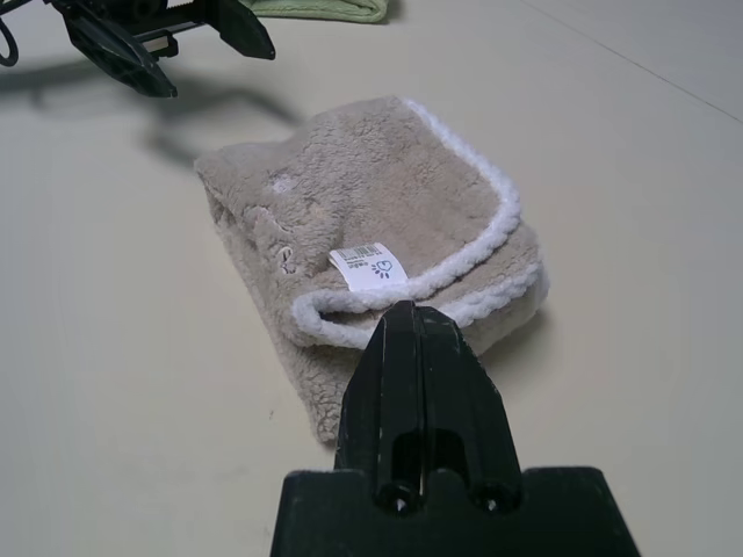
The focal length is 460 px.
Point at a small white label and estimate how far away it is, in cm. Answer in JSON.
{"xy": [367, 267], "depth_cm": 18.8}
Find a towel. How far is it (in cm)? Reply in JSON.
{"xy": [373, 174], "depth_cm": 22.9}
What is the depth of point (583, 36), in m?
0.49
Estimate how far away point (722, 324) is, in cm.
23.6
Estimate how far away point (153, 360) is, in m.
0.20
